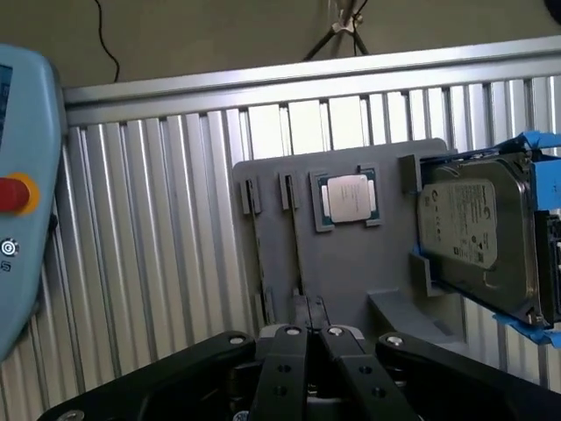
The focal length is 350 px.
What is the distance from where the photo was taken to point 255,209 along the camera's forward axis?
314 mm

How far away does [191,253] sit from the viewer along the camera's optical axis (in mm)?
349

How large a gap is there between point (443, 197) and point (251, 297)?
0.661ft

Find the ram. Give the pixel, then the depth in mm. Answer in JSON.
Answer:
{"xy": [297, 250], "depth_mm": 333}

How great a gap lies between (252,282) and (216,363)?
0.838ft

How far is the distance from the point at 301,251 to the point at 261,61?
1.01m

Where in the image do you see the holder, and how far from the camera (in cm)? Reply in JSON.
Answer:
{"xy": [351, 273], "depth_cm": 34.0}

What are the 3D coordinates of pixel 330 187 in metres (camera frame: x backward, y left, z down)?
(-0.321, -0.047, -0.025)

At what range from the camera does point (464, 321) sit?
1.152 feet

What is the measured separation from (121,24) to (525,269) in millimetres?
1386

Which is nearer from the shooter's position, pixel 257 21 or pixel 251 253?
pixel 251 253

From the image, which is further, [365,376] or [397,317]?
[397,317]

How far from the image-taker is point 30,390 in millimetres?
359

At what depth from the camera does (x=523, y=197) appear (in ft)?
0.62

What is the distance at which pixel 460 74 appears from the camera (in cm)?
33.7

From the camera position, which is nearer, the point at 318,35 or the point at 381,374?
the point at 381,374

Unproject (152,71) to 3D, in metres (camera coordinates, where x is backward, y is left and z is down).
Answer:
(-1.180, 0.437, -0.493)

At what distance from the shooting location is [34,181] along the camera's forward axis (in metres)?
0.30

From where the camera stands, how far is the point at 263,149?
342 millimetres
